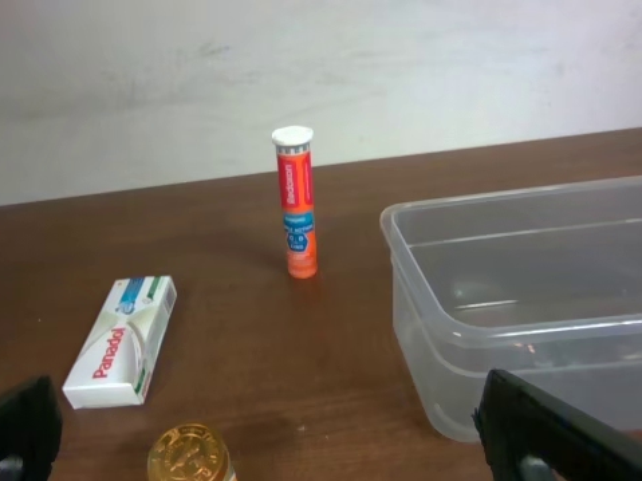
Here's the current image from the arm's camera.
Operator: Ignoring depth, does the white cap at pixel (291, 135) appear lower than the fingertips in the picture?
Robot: no
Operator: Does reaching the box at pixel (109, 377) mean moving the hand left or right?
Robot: left
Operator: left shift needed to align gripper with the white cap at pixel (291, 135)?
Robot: no
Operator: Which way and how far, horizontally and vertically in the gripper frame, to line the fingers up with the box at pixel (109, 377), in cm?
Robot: left: 11.1 cm and down: 14.0 cm
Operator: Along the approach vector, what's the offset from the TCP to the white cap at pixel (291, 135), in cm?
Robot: 27.2 cm
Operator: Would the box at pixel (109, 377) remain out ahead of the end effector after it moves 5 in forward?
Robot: yes
